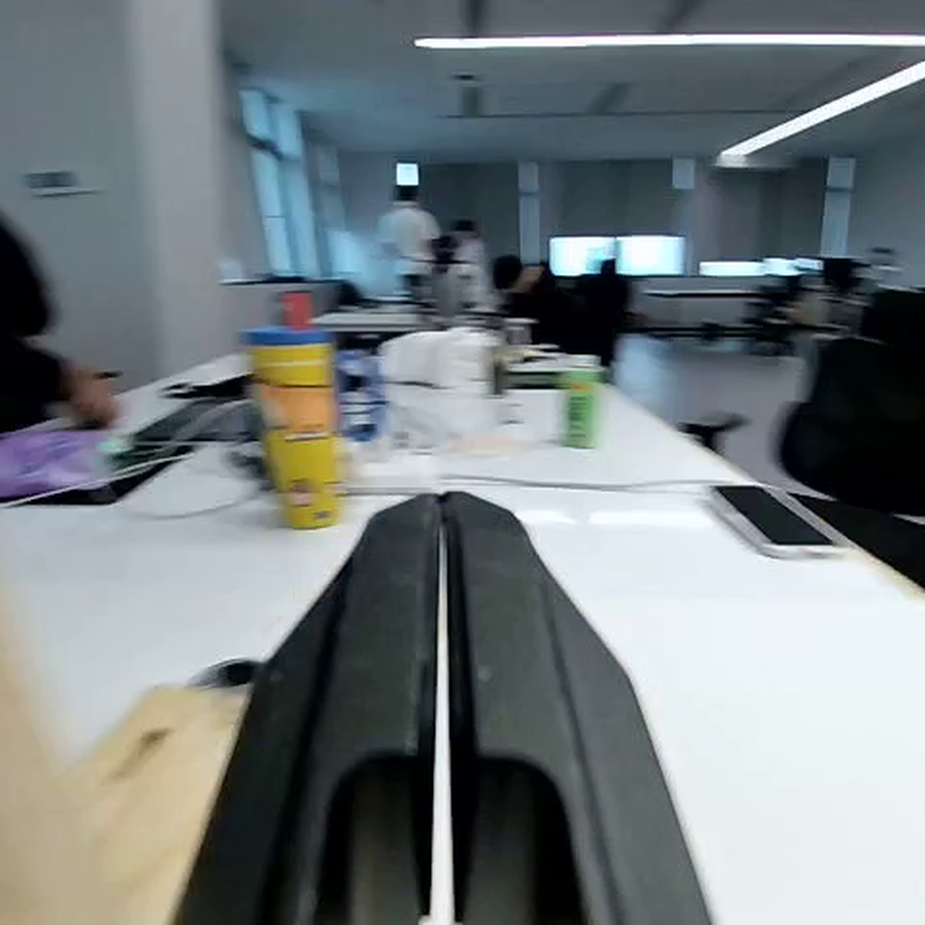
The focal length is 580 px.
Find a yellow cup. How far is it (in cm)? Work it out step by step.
Pixel: (293, 361)
Edges: (288, 328), (301, 526)
Size in pixels = sqrt((301 - 288)^2 + (526 - 328)^2) = 198 px
True size ≈ 20.4 cm
Depth = focal length * true size / size in pixels = 580 * 20.4 / 198 = 59.8 cm
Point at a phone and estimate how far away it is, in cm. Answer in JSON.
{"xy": [766, 515], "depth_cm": 60.9}
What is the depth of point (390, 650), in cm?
6.4
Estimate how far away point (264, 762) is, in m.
0.057
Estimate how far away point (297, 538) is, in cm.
60.6
